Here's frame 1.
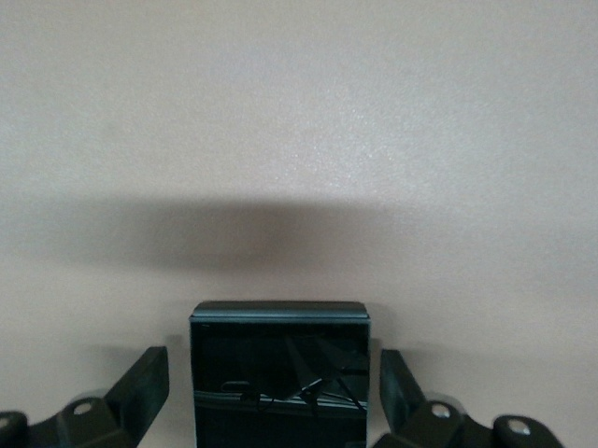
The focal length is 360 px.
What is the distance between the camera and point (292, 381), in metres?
About 0.141 metres
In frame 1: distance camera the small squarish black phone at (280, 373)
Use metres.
About 0.141 metres
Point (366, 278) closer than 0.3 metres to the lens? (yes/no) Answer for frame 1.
Yes
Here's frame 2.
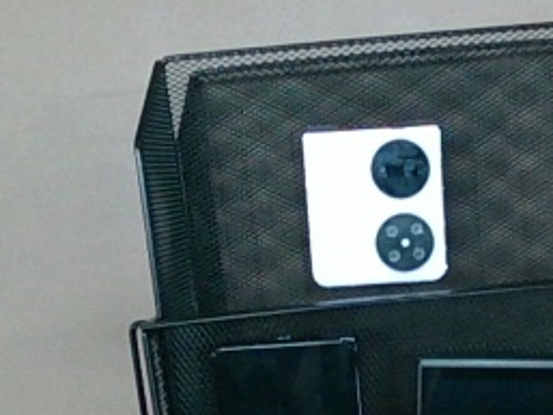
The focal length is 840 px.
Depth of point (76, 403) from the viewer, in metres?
About 0.563 metres
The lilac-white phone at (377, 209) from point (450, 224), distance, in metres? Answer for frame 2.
About 0.094 metres
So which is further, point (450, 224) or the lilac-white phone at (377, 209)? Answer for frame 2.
Point (450, 224)
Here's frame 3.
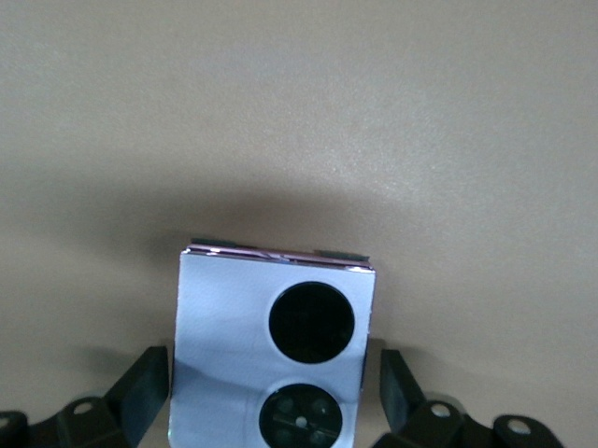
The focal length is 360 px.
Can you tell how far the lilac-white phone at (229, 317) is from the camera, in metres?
About 0.133 metres
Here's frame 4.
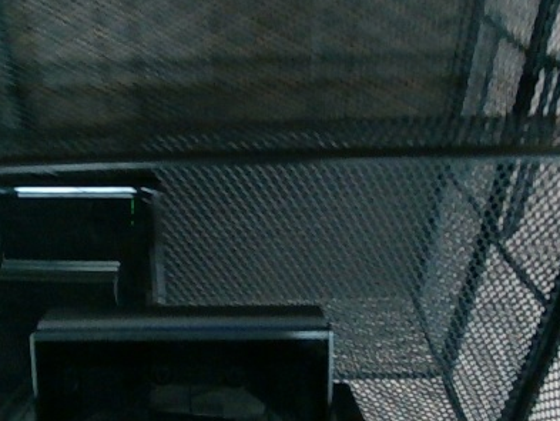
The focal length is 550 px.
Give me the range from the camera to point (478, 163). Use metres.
About 0.147 metres
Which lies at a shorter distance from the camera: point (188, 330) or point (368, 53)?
Point (188, 330)
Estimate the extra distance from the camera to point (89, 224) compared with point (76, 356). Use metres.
About 0.039 metres
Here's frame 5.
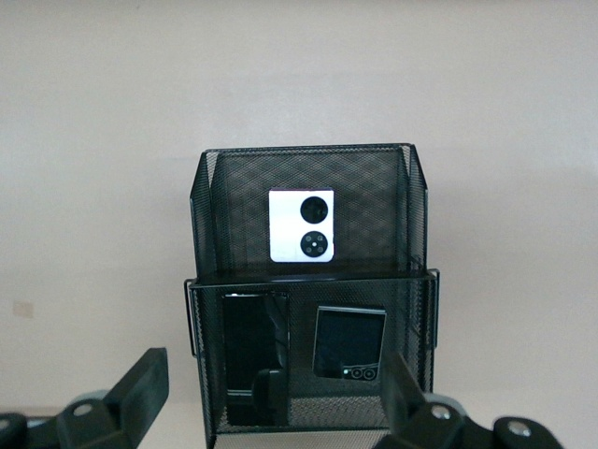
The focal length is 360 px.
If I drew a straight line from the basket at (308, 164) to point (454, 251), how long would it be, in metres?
About 0.240 metres
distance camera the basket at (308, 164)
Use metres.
About 0.487 metres
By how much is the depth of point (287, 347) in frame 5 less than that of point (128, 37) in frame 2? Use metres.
0.159 metres
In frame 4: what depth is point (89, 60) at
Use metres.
About 0.274 metres
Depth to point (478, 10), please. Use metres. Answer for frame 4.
About 0.280 metres
